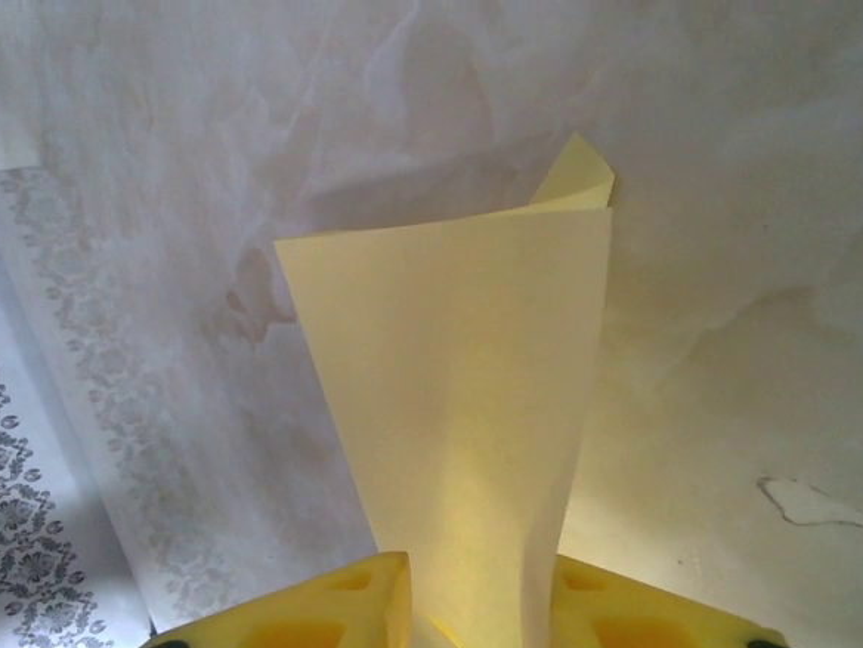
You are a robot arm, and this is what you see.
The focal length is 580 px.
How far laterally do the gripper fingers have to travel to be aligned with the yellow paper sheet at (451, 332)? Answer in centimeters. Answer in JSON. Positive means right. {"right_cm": -0.3}
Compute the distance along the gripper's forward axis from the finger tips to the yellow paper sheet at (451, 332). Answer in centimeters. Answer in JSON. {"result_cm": 4.0}
